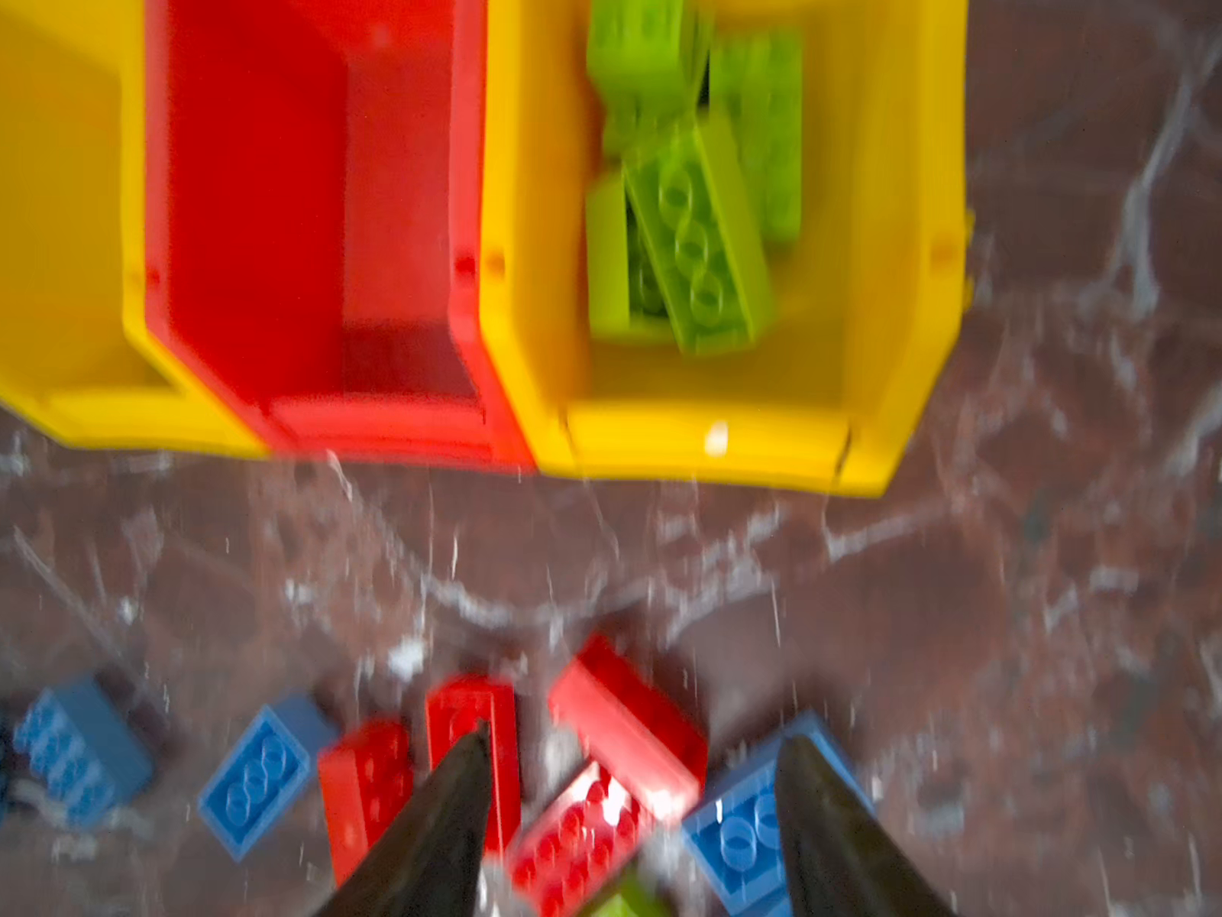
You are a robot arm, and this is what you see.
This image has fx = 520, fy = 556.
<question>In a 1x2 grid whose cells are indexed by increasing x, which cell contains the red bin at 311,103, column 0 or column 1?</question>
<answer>column 0</answer>
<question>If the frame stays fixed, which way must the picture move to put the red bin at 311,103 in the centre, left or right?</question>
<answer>right</answer>
